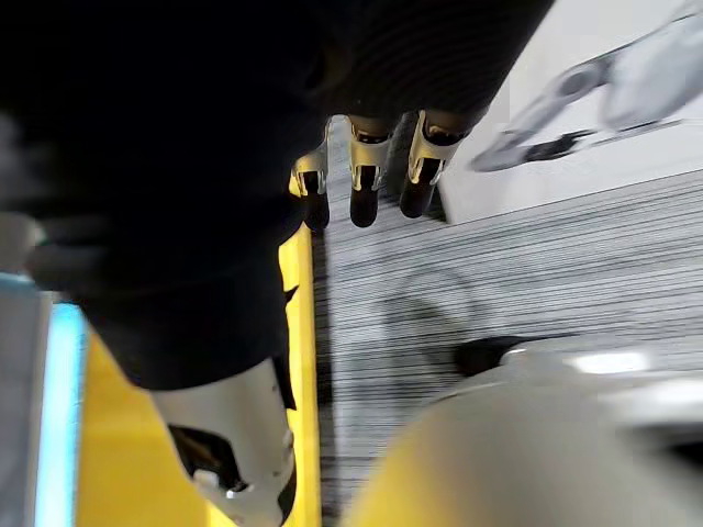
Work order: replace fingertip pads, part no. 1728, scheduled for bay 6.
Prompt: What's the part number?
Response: The part number is 1728.

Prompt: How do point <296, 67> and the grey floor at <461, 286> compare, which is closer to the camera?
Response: point <296, 67>

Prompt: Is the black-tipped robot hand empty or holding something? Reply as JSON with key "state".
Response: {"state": "empty"}

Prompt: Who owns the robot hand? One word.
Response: Unknown

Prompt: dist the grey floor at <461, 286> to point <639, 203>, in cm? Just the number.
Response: 27.2

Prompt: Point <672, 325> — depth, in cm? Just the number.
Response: 43.3

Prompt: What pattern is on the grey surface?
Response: It has thin, streaky lines in lighter and darker grey.

